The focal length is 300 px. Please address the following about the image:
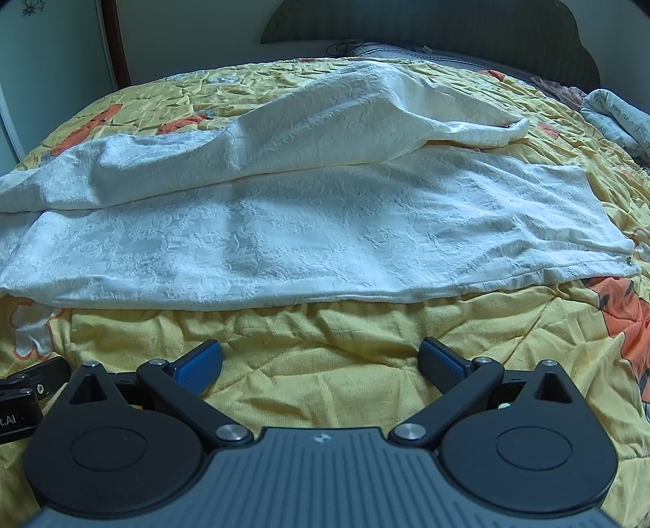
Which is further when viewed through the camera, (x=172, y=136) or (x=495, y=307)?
(x=172, y=136)

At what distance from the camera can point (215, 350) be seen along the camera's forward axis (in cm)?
13.2

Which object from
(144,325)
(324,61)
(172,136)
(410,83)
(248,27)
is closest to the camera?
(144,325)

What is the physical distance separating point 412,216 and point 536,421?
0.169 metres

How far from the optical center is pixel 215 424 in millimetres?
60

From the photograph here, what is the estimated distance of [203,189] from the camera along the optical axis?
0.217m

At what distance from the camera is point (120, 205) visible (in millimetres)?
214

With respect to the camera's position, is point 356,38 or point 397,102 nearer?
point 397,102

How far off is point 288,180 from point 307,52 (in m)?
1.287

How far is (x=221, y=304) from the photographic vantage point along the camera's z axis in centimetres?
15.6

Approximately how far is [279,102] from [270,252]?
5.08 inches

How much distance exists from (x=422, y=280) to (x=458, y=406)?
0.351 ft

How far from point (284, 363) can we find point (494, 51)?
67.25 inches

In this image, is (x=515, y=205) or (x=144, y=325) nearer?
(x=144, y=325)

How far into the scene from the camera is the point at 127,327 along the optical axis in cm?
14.6

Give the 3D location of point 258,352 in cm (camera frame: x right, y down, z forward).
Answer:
(-3.2, 4.0, 14.7)

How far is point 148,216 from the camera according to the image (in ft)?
0.664

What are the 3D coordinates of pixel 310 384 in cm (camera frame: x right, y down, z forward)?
(-0.6, 5.1, 13.2)

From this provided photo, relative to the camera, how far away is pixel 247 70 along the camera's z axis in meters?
0.538

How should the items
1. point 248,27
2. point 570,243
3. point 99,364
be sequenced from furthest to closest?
point 248,27 > point 570,243 > point 99,364

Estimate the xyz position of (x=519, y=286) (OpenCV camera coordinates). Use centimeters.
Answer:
(12.6, 0.9, 16.5)

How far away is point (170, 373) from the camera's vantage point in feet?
0.295

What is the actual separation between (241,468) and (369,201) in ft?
0.639
